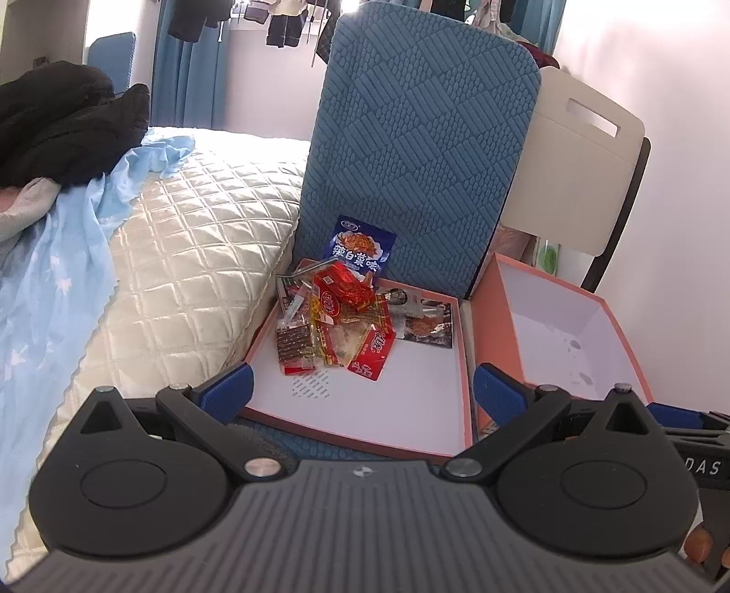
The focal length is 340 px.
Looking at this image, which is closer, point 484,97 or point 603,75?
point 484,97

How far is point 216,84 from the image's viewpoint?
1.83 m

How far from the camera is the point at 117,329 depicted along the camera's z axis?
0.29 metres

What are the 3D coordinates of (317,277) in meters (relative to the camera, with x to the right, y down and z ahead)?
(-0.079, -0.015, 0.575)

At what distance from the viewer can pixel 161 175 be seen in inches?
21.98

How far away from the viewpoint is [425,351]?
1.855 feet

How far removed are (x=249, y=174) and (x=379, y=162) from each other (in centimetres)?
25.4

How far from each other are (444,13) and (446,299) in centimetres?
111.6

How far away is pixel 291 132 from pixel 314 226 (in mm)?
1849

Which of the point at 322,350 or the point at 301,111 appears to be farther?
the point at 301,111

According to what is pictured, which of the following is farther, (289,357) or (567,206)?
(567,206)

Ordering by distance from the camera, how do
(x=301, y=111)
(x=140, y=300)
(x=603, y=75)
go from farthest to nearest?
(x=301, y=111) → (x=603, y=75) → (x=140, y=300)

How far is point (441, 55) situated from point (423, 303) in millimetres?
448

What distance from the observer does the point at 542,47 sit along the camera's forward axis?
1.33 metres

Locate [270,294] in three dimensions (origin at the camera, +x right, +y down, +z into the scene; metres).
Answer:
(-0.145, 0.013, 0.520)

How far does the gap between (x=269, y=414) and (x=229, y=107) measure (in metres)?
2.31

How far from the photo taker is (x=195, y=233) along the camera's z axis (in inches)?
17.13

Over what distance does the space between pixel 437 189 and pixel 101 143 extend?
0.65m

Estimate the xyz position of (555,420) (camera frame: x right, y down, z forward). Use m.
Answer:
(0.050, 0.035, 0.076)

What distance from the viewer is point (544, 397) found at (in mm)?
86

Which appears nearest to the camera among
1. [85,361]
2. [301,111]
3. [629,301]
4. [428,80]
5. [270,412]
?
[85,361]

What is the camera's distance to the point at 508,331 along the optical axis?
1.509 ft

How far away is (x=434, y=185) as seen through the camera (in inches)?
22.41
